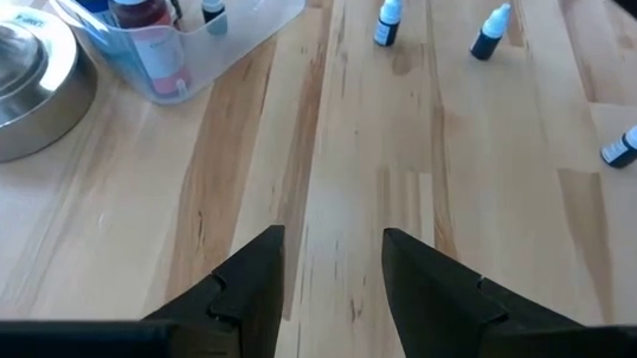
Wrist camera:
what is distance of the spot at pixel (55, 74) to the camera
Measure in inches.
10 inches, roughly.
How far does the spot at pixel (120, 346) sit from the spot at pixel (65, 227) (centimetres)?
I get 26 centimetres.
